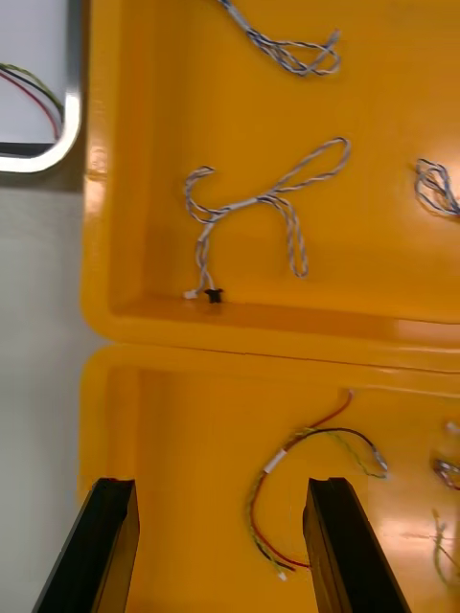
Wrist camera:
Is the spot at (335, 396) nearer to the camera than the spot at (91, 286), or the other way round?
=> The spot at (91, 286) is nearer the lens.
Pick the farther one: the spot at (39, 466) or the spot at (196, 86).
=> The spot at (39, 466) is the farther one.
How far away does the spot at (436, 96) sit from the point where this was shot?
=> It's roughly 252 mm from the lens.
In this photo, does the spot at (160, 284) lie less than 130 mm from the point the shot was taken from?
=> no
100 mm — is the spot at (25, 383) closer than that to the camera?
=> no
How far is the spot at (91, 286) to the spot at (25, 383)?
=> approx 134 mm
